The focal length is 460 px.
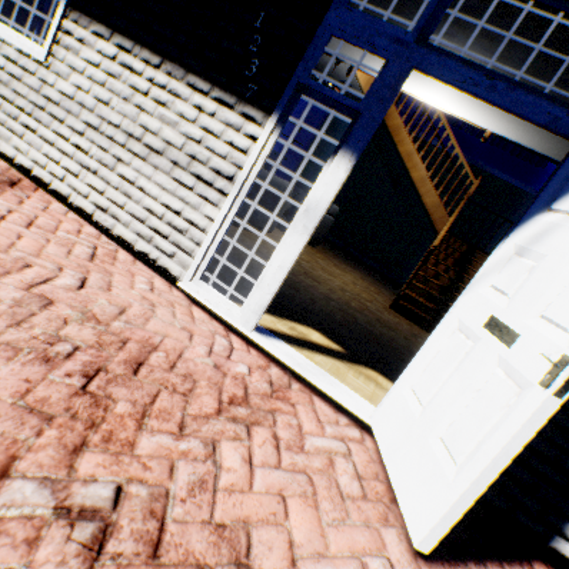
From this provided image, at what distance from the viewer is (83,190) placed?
13.0ft

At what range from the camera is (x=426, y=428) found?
274 centimetres

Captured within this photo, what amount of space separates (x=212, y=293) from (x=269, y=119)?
1.43m

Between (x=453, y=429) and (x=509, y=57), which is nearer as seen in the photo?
(x=453, y=429)

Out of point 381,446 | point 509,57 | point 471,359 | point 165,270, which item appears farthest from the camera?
point 509,57

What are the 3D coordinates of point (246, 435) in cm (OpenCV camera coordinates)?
(-22, 83, 251)

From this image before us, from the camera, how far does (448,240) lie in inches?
419

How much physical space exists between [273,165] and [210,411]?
11.1 metres

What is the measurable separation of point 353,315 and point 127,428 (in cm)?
457

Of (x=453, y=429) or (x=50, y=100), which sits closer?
(x=453, y=429)

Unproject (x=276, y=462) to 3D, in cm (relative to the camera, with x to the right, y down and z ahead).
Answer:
(-5, 95, 245)

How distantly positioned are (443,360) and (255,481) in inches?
55.8

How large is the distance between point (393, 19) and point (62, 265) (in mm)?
4679

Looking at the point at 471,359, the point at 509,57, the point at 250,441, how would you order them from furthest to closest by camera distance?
the point at 509,57, the point at 471,359, the point at 250,441

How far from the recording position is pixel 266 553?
6.03ft

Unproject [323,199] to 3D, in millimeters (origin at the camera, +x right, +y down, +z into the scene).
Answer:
(265, -616, 3371)

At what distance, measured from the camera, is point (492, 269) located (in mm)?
3007

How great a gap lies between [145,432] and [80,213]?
2935 mm

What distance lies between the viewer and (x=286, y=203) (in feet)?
25.9

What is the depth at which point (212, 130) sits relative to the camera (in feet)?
11.8

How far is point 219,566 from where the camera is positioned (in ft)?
5.39

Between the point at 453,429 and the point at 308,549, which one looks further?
the point at 453,429

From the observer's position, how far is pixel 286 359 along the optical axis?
3.54m
